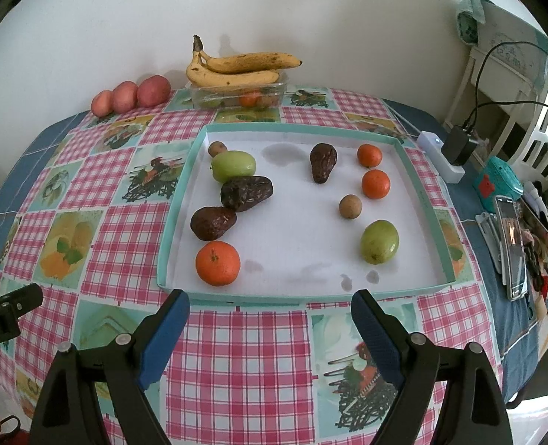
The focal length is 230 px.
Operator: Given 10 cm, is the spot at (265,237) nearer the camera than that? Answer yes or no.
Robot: No
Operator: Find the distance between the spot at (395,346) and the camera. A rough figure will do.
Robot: Approx. 6 cm
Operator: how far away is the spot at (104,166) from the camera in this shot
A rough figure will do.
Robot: Approx. 29 cm
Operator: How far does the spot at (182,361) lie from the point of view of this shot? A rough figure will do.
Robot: Approx. 15 cm
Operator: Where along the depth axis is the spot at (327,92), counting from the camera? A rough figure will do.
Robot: Approx. 45 cm
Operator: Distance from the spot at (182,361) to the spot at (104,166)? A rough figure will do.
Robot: Approx. 32 cm
